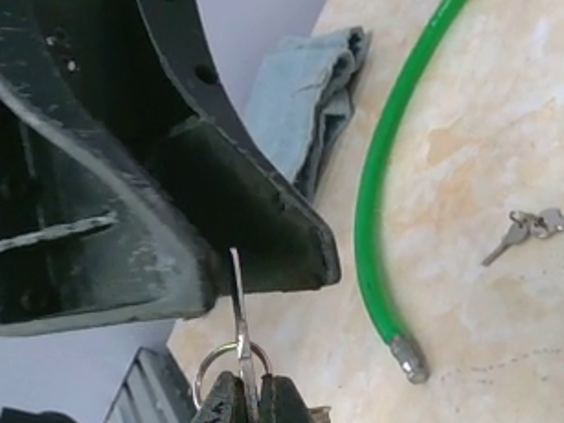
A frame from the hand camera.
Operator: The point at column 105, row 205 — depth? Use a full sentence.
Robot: In camera coordinates, the point at column 105, row 205 has a depth of 16.7 cm.
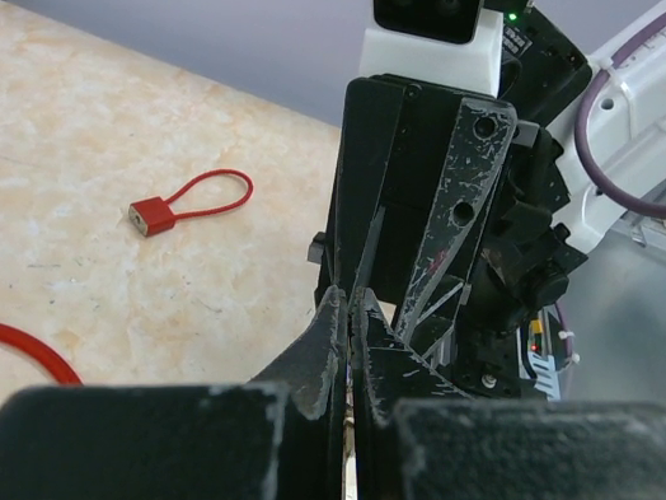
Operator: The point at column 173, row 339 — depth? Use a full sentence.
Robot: In camera coordinates, the point at column 173, row 339 has a depth of 42.1 cm.
